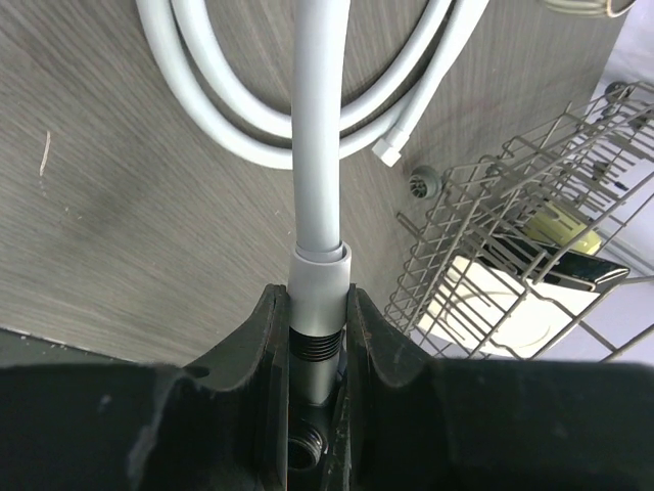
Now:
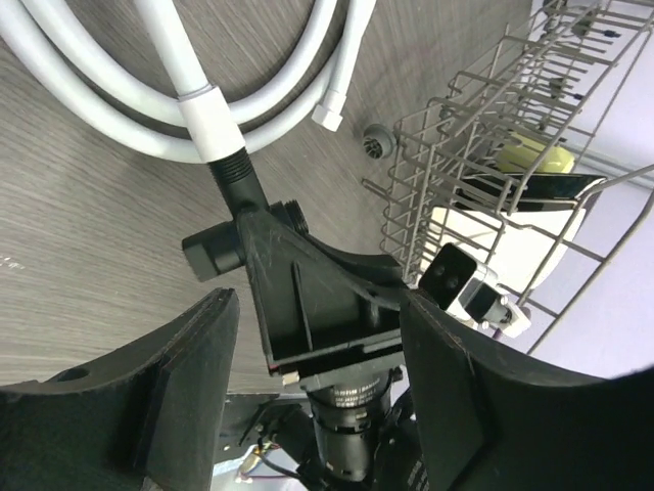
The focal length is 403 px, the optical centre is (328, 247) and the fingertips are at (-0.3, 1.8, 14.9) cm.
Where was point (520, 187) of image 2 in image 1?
[552, 261]
